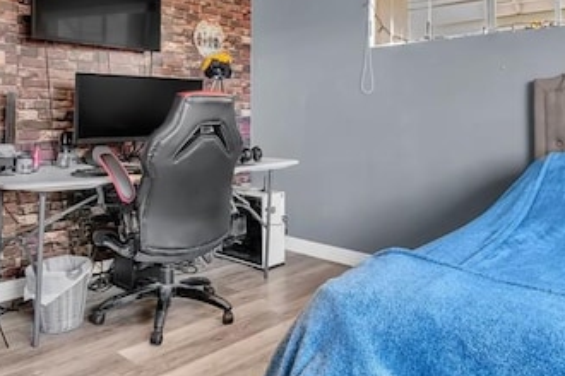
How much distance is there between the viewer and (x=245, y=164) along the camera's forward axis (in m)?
3.35

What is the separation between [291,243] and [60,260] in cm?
191

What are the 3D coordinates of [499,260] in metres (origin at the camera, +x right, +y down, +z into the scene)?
(0.67, 0.22, 1.67)

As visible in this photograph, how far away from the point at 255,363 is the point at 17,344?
3.78ft

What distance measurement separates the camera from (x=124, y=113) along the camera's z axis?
324 cm

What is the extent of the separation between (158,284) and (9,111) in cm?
132

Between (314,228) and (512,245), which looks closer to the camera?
(512,245)

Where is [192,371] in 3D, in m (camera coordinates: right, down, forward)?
(-0.40, 0.79, 2.29)

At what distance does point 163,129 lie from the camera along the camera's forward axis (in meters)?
2.31

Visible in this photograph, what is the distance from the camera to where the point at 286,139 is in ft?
13.8

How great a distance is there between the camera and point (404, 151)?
3502mm

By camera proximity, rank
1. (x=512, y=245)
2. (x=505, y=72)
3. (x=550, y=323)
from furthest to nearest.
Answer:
(x=505, y=72)
(x=512, y=245)
(x=550, y=323)

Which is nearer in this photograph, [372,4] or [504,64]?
[504,64]

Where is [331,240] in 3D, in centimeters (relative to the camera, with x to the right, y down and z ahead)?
(36, 38, 396)

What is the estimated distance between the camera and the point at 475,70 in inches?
124

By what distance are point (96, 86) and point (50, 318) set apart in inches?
53.8

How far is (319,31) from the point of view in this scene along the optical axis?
3.91 m

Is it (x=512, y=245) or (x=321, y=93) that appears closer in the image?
(x=512, y=245)

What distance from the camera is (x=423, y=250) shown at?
1.67m

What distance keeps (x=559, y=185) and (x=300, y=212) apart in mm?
2092

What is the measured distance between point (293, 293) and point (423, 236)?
0.92 meters

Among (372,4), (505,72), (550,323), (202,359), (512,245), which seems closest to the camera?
(550,323)

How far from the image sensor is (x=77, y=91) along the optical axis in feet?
9.66
